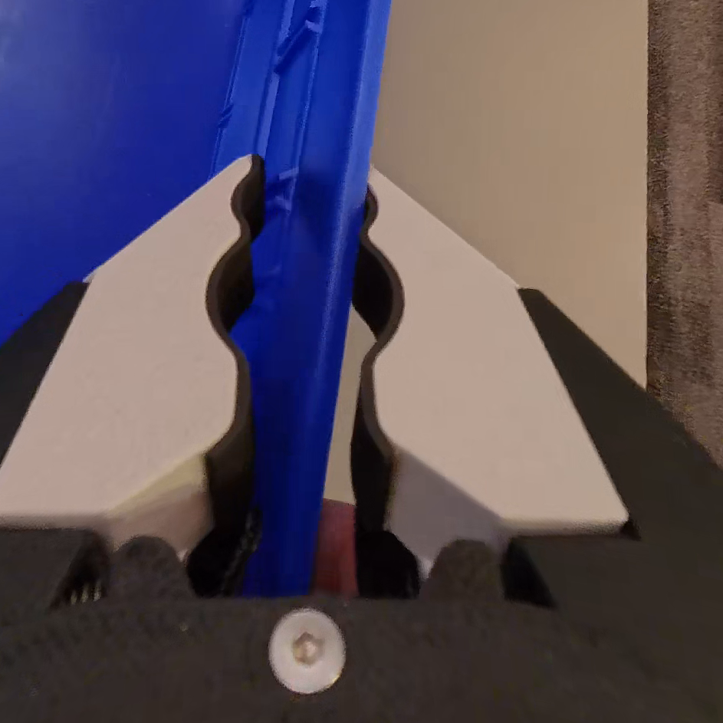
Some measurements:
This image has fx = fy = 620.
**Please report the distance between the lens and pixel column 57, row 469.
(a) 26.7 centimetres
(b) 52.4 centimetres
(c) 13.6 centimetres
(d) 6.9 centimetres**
d

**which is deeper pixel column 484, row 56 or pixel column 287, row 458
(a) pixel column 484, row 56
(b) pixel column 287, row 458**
a

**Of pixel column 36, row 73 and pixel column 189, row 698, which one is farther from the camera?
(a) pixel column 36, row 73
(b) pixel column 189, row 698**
a

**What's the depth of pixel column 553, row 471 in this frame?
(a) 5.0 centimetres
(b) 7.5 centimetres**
b

